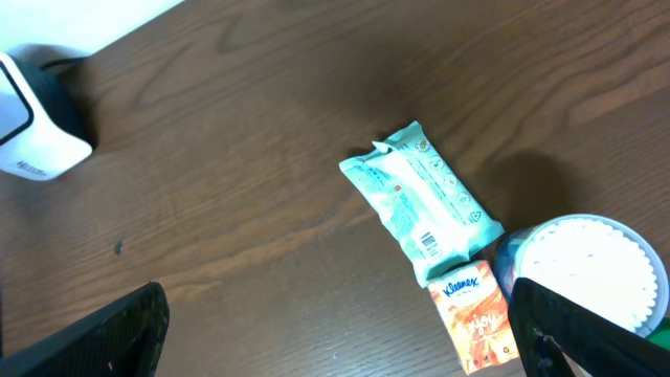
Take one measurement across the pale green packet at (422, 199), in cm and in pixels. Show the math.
Real size ≈ 12.7 cm
Opposite edges: (382, 141), (465, 261)
Size in pixels = √((465 - 382)² + (261 - 141)²) = 146 px
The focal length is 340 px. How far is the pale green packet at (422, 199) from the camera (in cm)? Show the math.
Distance from the camera = focal length × real size / size in pixels = 340 × 12.7 / 146 = 29.6 cm
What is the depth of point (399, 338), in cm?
30.2
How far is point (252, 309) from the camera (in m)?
0.338
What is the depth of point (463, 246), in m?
0.289
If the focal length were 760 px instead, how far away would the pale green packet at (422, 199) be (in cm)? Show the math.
Distance from the camera = focal length × real size / size in pixels = 760 × 12.7 / 146 = 66.1 cm
